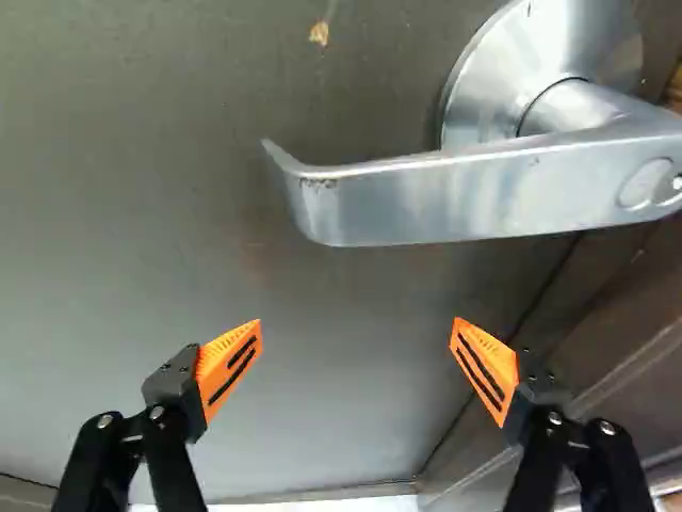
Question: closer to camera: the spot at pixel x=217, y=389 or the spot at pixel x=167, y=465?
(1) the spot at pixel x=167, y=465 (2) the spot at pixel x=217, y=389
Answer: 1

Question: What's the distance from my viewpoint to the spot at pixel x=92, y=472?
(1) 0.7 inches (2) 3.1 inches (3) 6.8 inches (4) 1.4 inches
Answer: 2

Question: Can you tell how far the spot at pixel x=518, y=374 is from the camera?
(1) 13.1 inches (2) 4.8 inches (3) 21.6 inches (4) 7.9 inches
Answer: 2

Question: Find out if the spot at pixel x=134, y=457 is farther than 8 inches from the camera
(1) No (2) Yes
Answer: 1

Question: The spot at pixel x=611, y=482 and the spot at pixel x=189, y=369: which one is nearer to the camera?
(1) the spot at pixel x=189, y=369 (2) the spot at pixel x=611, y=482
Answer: 2

